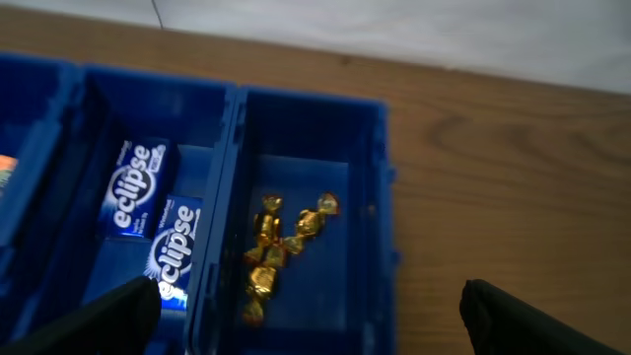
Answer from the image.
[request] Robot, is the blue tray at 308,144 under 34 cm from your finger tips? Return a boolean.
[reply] True
